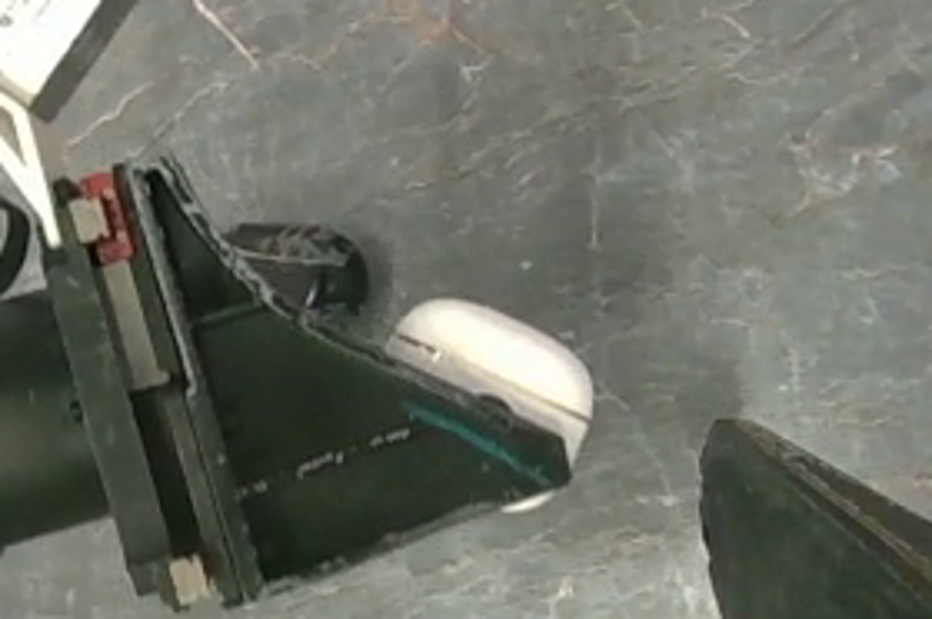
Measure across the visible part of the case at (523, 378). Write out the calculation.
True size ≈ 5.0 cm
Edge pixels: (413, 309), (588, 419)
Size in the image = √((588 - 413)² + (419 - 309)²) = 207 px
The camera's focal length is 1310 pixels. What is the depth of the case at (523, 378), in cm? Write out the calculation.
Depth = focal length · true size / size in the image = 1310 · 5.0 / 207 = 31.6 cm
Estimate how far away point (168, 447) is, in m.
0.279
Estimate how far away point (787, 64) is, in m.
0.361
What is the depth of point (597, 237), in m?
0.386
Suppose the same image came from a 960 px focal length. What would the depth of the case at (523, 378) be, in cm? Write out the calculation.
Depth = focal length · true size / size in the image = 960 · 5.0 / 207 = 23.2 cm
